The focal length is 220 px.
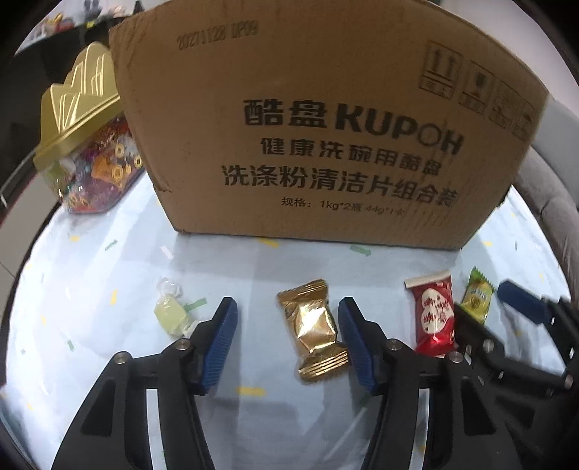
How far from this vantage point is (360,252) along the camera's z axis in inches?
5.21

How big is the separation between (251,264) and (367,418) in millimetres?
104

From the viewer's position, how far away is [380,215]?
0.105 meters

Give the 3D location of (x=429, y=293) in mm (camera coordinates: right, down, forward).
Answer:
(79, 26, 104)

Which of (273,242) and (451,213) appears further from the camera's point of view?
(273,242)

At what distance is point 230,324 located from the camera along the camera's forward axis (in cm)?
9.8

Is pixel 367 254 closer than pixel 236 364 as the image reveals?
No

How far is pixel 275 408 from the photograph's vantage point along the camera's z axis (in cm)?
8.1

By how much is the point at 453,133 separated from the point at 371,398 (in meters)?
0.121

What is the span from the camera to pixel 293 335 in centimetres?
10.3

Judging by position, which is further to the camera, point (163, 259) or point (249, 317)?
point (163, 259)

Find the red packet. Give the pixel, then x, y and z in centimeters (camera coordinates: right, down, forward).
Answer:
(434,315), at (7.7, 3.6, 9.4)

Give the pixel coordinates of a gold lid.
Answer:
(80,119)

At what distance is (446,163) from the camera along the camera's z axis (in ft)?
0.239

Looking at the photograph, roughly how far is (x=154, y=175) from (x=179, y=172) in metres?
0.016

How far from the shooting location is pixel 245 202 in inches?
4.16

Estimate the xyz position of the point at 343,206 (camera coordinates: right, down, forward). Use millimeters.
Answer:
(27, -19, 103)

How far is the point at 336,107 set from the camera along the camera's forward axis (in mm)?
64

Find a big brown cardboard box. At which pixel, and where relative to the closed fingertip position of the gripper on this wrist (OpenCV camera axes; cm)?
(326, 119), offset (1.4, -7.9, -6.2)

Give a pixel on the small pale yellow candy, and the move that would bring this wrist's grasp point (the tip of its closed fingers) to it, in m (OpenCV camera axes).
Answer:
[172, 311], offset (-0.061, 0.000, -0.027)

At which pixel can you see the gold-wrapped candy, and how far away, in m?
(315, 329), 0.100 m

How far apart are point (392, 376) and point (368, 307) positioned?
53mm
